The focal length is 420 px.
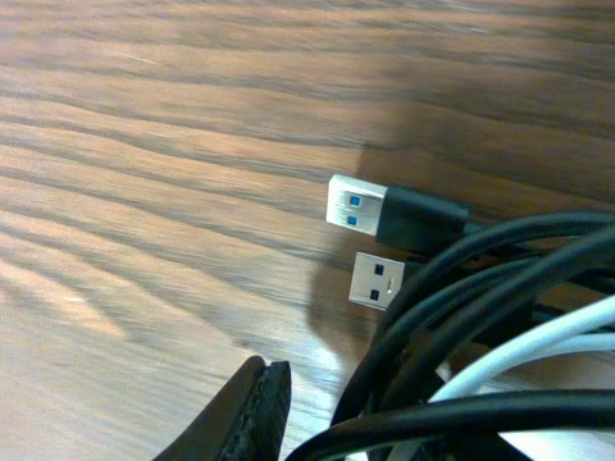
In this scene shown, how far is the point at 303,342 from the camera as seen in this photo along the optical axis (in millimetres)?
114

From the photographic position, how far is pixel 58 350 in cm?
15.3

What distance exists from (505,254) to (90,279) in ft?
0.42

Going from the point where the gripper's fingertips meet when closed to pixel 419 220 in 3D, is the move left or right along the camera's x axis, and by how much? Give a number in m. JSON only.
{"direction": "right", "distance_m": 0.022}

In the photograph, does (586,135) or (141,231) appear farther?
(141,231)

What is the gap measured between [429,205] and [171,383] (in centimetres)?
9.9

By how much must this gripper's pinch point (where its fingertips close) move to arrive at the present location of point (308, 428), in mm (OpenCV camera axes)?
(-3, 21, 21)

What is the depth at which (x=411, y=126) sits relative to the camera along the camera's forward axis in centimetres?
9.6

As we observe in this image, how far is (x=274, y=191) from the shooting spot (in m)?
0.11

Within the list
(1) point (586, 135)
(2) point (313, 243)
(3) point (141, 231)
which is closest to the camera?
(1) point (586, 135)

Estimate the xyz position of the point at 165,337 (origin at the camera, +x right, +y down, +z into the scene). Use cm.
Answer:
(-4.4, 3.4, 13.2)

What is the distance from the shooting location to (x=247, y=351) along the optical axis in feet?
0.40

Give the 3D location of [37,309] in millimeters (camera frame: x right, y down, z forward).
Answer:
(-98, 29, 155)

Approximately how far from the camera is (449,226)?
9.0 centimetres

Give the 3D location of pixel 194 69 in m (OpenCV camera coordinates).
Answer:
(-0.032, -0.045, 0.118)

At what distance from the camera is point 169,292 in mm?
130

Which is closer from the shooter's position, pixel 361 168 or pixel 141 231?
pixel 361 168

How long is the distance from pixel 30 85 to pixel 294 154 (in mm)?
102

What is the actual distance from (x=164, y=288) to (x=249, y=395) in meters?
0.07

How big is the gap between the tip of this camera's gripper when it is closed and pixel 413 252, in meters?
0.04

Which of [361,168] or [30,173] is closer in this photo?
[361,168]

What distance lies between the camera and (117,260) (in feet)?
0.45

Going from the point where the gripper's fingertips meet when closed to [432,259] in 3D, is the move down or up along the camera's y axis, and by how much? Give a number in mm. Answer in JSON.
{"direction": "up", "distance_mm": 28}

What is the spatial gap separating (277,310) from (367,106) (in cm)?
5.9

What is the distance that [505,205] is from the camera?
0.09 m

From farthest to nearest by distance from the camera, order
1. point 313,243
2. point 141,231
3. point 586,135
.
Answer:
1. point 141,231
2. point 313,243
3. point 586,135

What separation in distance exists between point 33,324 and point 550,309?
169 mm
